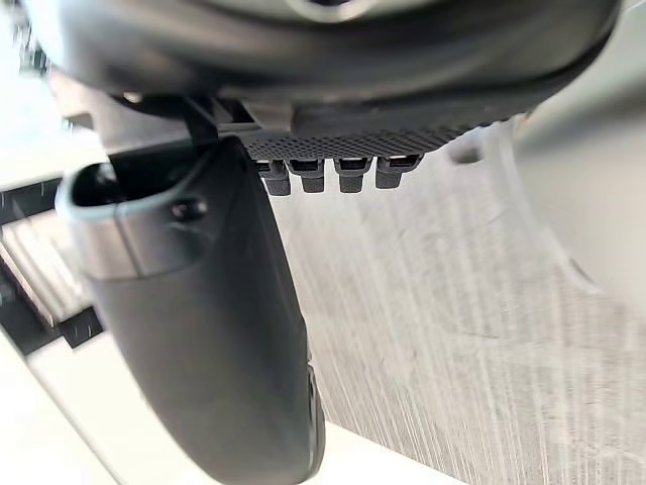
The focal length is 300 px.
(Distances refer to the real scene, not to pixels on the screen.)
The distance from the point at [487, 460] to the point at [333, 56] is 123.8 centimeters.
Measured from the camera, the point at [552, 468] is 80.8 centimeters away.
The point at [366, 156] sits 10.7 centimeters from the camera.
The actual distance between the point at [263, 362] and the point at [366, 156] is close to 7.6 centimeters.
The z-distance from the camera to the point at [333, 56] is 4.7 centimeters.
